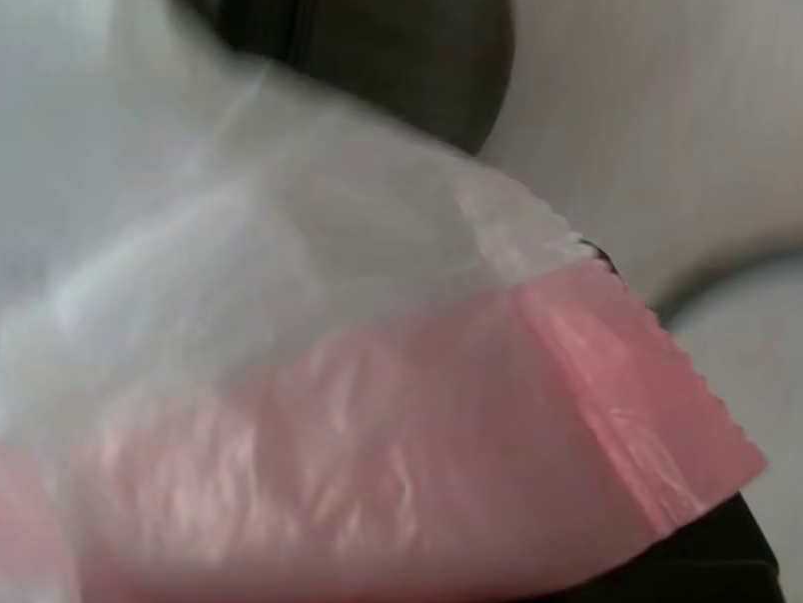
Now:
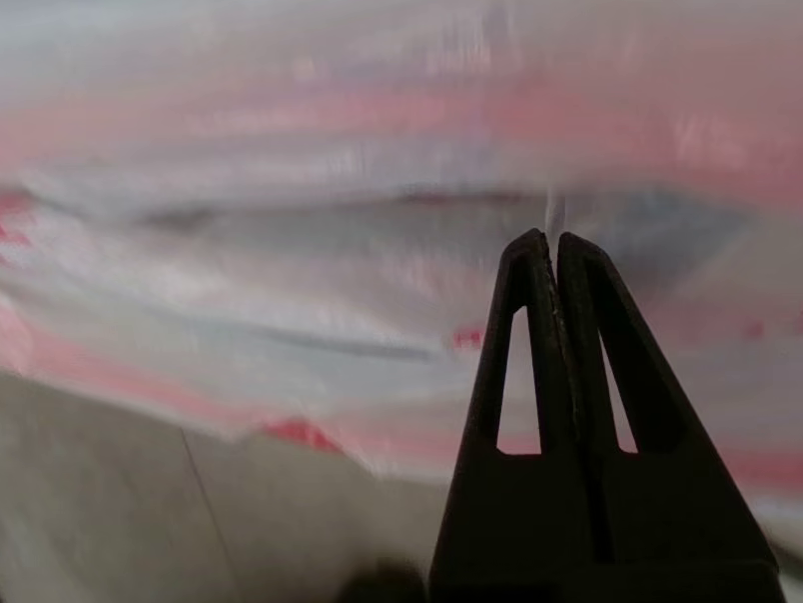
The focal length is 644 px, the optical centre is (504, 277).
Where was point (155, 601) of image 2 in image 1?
out of view
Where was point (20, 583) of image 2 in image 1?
out of view
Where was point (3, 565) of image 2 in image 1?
out of view
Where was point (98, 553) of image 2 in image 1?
out of view
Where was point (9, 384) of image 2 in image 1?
out of view
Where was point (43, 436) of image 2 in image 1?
out of view
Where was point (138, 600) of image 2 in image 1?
out of view
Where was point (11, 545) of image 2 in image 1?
out of view
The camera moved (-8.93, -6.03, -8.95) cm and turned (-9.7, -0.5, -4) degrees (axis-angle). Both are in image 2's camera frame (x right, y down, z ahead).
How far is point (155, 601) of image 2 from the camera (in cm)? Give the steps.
Match in image 1: out of view, so can't triangulate
Depth by eye: about 69.7 cm
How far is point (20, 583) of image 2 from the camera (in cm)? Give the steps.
Match in image 1: out of view, so can't triangulate
Depth by eye: about 74.4 cm
